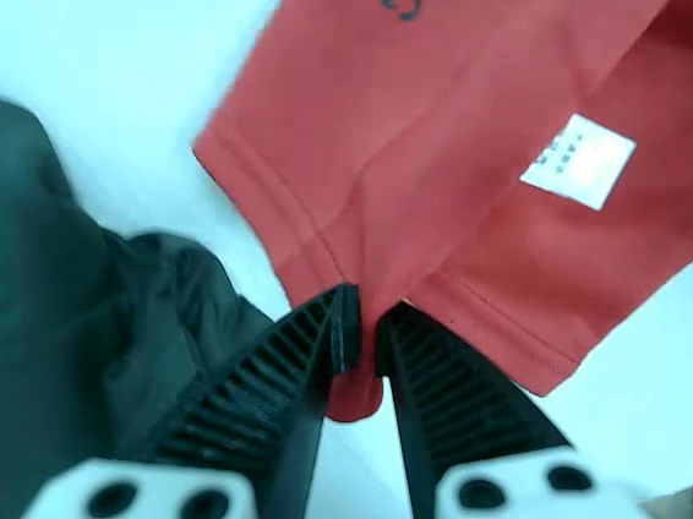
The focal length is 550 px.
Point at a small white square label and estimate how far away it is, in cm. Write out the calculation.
Position in the image: (578, 160)
Edge pixels: (561, 196), (597, 122)
Apparent size = √((597 − 561)² + (196 − 122)²) = 82 px
Actual size ≈ 2.8 cm
Distance from the camera = focal length × actual size ÷ apparent size = 550 × 2.8 ÷ 82 = 18.8 cm
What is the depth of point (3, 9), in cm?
19.5
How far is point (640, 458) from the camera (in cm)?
23.9
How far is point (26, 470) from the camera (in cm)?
18.4
